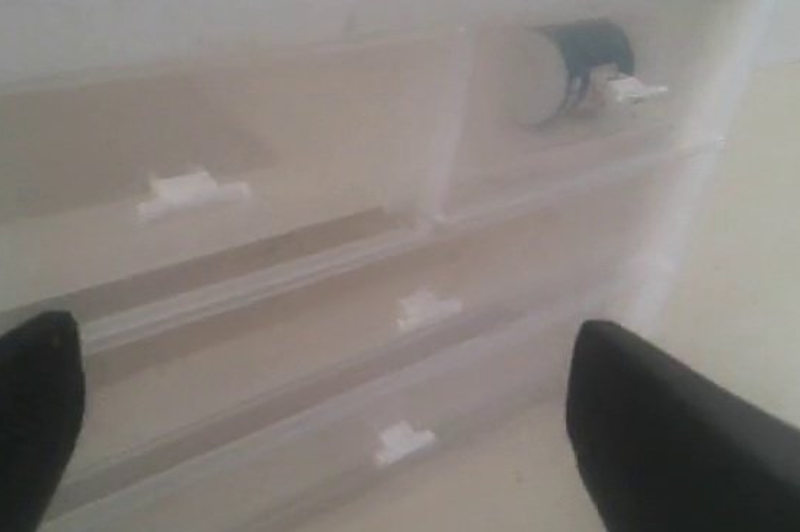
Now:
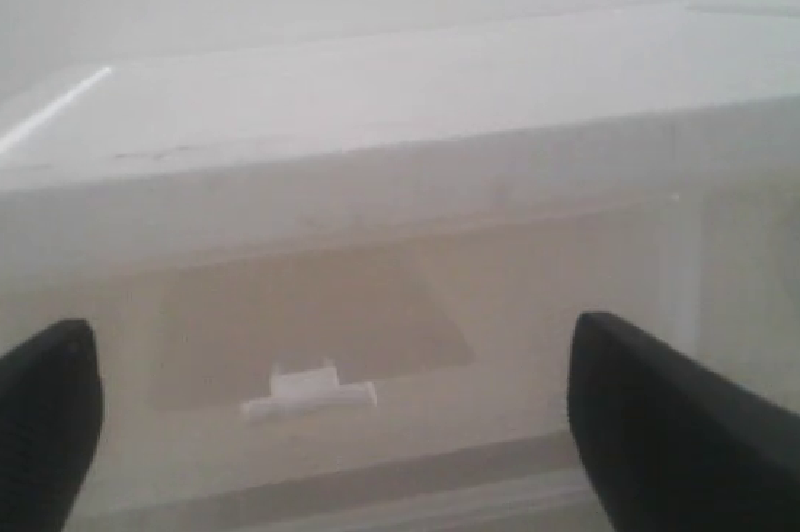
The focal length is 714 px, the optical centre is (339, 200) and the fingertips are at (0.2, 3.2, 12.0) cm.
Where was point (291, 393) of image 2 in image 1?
[176, 194]
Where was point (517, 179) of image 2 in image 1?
[363, 12]
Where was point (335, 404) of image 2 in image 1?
[216, 202]
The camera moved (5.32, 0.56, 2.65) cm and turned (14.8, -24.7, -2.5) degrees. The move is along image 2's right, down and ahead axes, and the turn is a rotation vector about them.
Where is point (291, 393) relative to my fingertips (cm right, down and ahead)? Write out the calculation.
Same point in image 1: (176, 194)
Lens distortion: small
Without the rotation = (176, 194) rotated by (-14.8, 24.7, 2.5) degrees = (486, 384)
Shift in x = 486 − 291 = 195 px
Pixels from centre = 486 − 339 = 147 px
Depth = (focal length × move right − pixels from centre × move ahead) ÷ shift = (714 × 5.32 − 147 × 2.65) ÷ 195 = (3798.48 − 389.55) ÷ 195 = 3408.93 ÷ 195 = 17.5 cm
Right of the camera = (x − centre x) × depth ÷ focal length = (291 − 339) × 17.5 ÷ 714 = -1.2 cm
Down from the camera = (y − centre y) × depth ÷ focal length = (393 − 200) × 17.5 ÷ 714 = 4.7 cm
From the fingertips = (right, down, depth) − fingertips = (-1.2, 4.7, 17.5) − (0.2, 3.2, 12.0) = (-1.4, 1.5, 5.5) cm
Between the fingers? no
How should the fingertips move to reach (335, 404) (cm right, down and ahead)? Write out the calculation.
Same point in image 1: (216, 202)
Lens distortion: small
Without the rotation = (216, 202) rotated by (-14.8, 24.7, 2.5) degrees = (528, 397)
Shift in x = 528 − 335 = 193 px
Pixels from centre = 528 − 339 = 189 px
Depth = (focal length × move right − pixels from centre × move ahead) ÷ shift = (714 × 5.32 − 189 × 2.65) ÷ 193 = (3798.48 − 500.85) ÷ 193 = 3297.63 ÷ 193 = 17.1 cm
Right of the camera = (x − centre x) × depth ÷ focal length = (335 − 339) × 17.1 ÷ 714 = -0.1 cm
Down from the camera = (y − centre y) × depth ÷ focal length = (404 − 200) × 17.1 ÷ 714 = 4.9 cm
From the fingertips = (right, down, depth) − fingertips = (-0.1, 4.9, 17.1) − (0.2, 3.2, 12.0) = (-0.3, 1.7, 5.1) cm
Between the fingers? no
